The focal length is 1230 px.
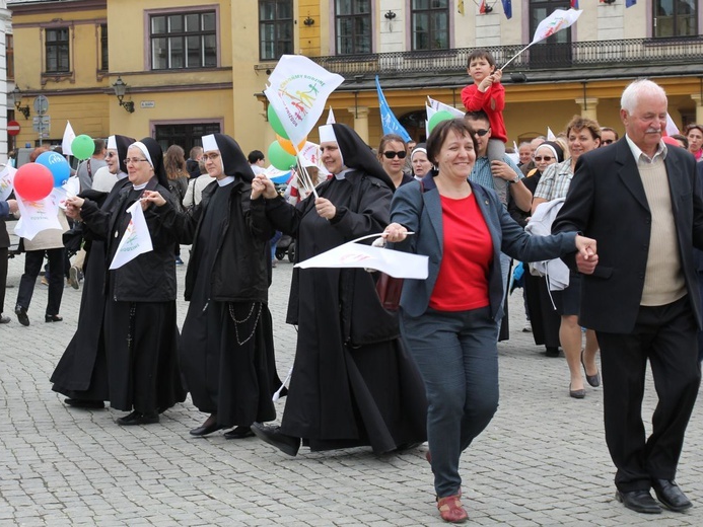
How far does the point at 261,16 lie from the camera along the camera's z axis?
40.9 m

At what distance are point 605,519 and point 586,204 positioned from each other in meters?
1.51

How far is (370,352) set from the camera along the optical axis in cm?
730

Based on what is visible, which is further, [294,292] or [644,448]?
[294,292]

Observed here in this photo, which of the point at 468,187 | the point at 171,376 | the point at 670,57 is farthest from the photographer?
the point at 670,57

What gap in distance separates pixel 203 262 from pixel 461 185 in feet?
8.40

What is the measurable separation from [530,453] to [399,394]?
848 millimetres

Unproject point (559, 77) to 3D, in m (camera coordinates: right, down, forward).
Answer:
(5.97, -5.35, 35.42)

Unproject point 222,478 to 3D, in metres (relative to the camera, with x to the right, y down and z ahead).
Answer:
(-0.71, 1.19, 6.81)

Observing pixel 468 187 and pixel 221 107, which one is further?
pixel 221 107

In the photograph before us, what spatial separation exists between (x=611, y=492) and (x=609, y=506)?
11.9 inches

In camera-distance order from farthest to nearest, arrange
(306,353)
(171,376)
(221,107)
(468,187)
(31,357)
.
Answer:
1. (221,107)
2. (31,357)
3. (171,376)
4. (306,353)
5. (468,187)

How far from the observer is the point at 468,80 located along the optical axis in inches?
1418

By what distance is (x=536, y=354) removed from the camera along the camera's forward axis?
1159 cm

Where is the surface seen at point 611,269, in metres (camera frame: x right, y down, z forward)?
(1.26, 0.03, 5.96)

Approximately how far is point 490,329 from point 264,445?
2.33 metres

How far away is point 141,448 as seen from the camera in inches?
302

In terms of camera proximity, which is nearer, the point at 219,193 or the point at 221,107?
the point at 219,193

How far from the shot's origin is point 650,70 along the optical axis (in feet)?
113

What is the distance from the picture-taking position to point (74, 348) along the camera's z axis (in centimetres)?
889

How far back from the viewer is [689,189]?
603 centimetres

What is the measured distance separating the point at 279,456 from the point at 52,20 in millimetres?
43558

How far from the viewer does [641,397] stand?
20.0 ft
